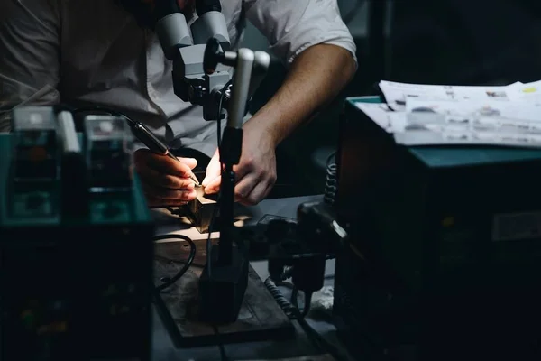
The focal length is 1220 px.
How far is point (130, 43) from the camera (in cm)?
276.1
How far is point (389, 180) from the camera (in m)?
1.897
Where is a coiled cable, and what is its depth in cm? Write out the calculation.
Pixel: (330, 181)
Edge pixels: (329, 205), (334, 152)
Span in pixels = sqrt((334 - 329)**2 + (205 - 152)**2) = 53 px
True span ~ 9.7 cm
Distance from the camera = focal length * true span / span in pixels = 1220 * 9.7 / 53 = 223.3 cm
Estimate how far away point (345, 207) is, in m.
2.057
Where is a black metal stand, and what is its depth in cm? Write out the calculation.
Pixel: (226, 254)
Edge pixels: (217, 323), (233, 128)
Span in pixels = sqrt((233 - 217)**2 + (323 - 128)**2) = 196 px
True span ~ 31.4 cm
Distance from the camera = focal length * true span / span in pixels = 1220 * 31.4 / 196 = 195.4 cm
